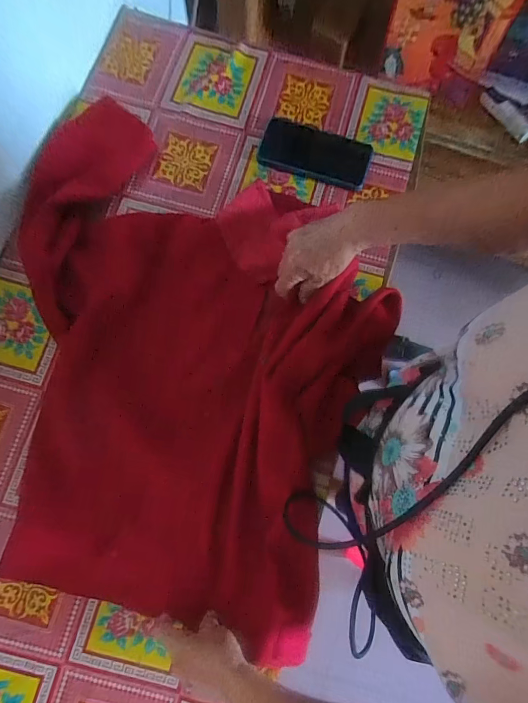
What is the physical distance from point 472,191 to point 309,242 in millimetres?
165

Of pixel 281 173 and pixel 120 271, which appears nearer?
pixel 120 271

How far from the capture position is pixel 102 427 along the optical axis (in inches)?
19.91

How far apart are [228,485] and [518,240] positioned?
1.392 ft

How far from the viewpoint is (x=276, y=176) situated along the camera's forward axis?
0.650 m

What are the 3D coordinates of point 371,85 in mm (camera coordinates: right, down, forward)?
(178, -416, 708)

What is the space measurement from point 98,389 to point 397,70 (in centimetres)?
106.0

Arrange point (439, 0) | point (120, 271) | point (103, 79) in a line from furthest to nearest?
point (439, 0), point (103, 79), point (120, 271)

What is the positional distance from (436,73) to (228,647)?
1.237 m

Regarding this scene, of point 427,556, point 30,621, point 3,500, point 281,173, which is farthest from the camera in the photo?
point 281,173

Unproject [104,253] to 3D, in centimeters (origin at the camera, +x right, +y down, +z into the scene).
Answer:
(-23.0, -12.7, 57.7)

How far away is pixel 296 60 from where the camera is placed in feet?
2.404

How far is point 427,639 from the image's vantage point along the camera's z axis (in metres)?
0.206

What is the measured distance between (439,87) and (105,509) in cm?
119.0

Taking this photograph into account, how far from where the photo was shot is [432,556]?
0.680 ft

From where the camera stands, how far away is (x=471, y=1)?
892 mm

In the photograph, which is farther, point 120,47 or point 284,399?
point 120,47

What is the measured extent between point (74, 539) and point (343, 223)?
50.0cm

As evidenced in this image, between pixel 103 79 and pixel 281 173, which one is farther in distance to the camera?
pixel 103 79

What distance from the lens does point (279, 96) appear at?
71.3cm

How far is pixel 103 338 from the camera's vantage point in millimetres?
531

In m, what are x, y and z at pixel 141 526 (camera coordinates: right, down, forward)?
(-0.162, 0.235, 0.450)

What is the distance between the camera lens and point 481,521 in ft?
0.625
